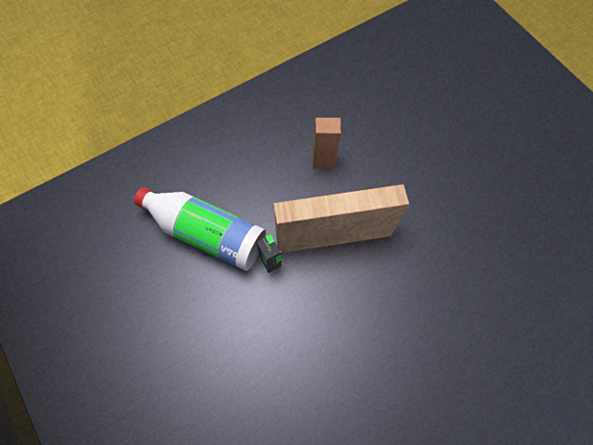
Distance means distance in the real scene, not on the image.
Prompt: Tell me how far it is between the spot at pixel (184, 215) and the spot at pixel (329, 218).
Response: about 20.9 cm

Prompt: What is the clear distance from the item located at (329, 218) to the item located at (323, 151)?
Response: about 10.2 cm

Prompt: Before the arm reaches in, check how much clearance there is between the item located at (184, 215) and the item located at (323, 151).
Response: about 14.4 cm

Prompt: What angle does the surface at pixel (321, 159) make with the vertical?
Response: about 0°

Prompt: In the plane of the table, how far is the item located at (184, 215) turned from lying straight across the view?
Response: about 26°

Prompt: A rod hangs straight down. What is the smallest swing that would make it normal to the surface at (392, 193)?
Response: about 0°

